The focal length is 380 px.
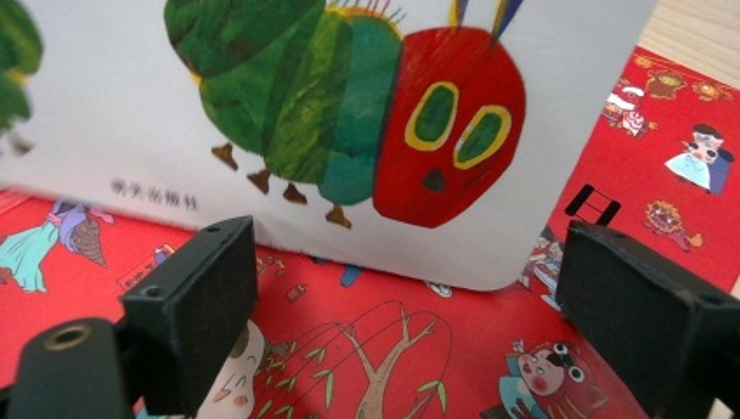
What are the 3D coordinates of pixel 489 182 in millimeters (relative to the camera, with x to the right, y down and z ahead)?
(27, -6, 87)

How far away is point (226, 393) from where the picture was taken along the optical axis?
8.7cm

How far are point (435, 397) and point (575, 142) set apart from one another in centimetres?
6.5

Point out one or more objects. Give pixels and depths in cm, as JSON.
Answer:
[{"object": "red book", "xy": [367, 350], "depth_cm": 9.3}]

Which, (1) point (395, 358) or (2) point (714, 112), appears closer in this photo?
(1) point (395, 358)

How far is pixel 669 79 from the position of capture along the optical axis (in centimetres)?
14.8

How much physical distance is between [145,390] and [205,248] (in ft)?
0.077

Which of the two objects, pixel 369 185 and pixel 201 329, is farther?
pixel 369 185

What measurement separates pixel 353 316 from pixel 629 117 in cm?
12.2

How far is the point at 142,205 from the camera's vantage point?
105mm

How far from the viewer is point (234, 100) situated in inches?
3.34

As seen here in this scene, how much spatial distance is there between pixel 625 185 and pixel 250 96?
115mm

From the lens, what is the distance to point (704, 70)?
168 millimetres

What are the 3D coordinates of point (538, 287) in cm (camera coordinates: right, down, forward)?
(4.6, 2.1, 10.2)

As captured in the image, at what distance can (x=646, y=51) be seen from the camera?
0.157 metres

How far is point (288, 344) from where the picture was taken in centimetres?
9.3

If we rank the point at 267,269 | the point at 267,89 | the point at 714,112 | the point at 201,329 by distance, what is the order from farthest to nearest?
the point at 714,112, the point at 267,269, the point at 267,89, the point at 201,329

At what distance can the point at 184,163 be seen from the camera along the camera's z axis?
0.096 m
